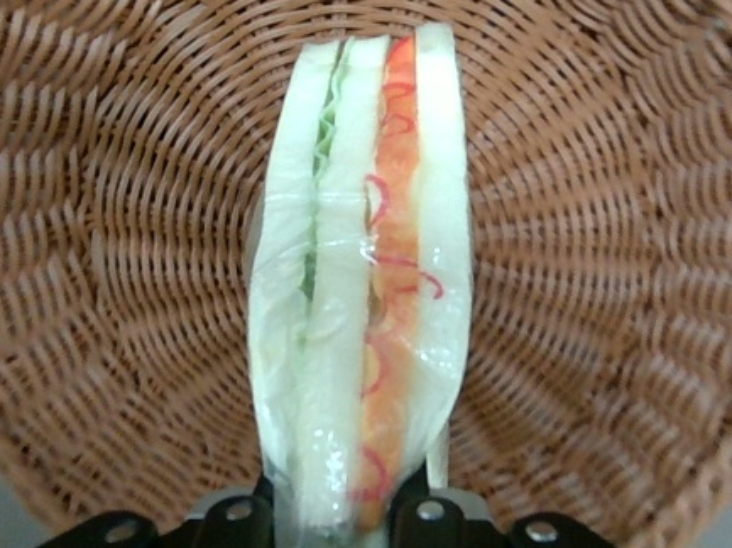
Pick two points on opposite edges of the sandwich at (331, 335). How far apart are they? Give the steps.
True span ~ 4.9 cm
Edges: (247, 335), (469, 335)
Span in pixels = 469 - 247 = 222 px
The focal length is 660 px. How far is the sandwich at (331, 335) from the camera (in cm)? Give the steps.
Distance from the camera = focal length * true span / span in pixels = 660 * 4.9 / 222 = 14.6 cm
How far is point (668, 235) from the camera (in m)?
0.237
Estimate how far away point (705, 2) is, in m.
0.187
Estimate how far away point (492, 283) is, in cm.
24.4
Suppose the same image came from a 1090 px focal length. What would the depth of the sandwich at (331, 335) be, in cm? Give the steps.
Distance from the camera = focal length * true span / span in pixels = 1090 * 4.9 / 222 = 24.1 cm
